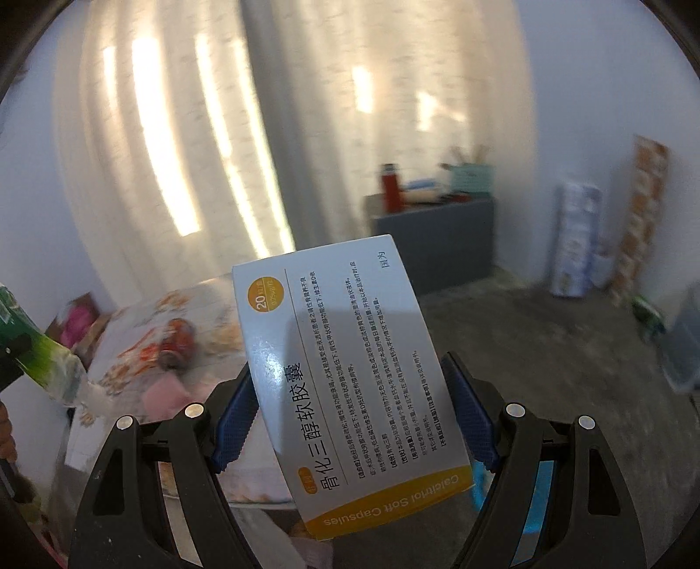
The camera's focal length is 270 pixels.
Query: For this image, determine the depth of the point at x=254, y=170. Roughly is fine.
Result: Approx. 100 centimetres
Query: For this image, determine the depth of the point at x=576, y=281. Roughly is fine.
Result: Approx. 85 centimetres
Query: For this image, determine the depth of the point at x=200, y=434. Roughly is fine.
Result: Approx. 6 centimetres
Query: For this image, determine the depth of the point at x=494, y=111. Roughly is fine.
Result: Approx. 87 centimetres
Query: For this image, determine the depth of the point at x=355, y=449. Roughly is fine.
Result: Approx. 8 centimetres
